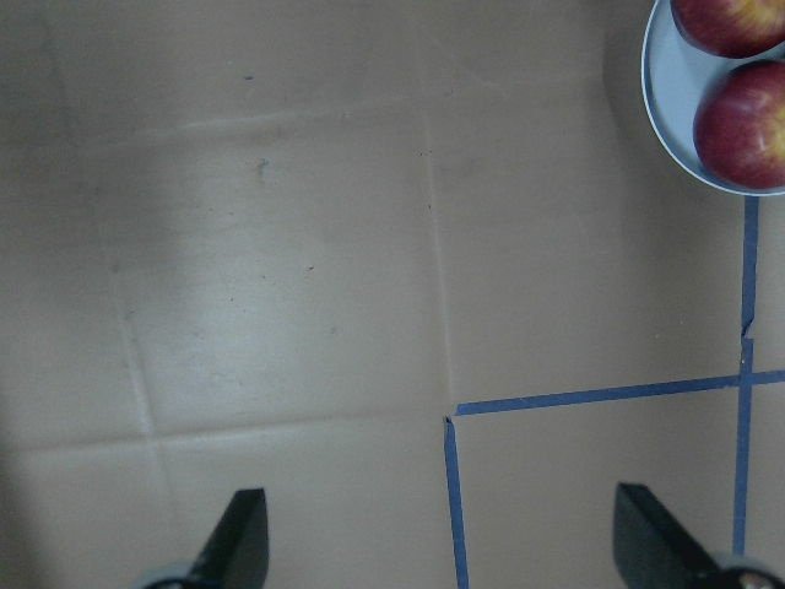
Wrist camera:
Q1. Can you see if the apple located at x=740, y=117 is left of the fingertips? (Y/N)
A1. N

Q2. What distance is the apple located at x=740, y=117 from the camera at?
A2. 13.4 inches

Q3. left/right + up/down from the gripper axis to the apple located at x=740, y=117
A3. right: 7.6 inches, up: 5.7 inches

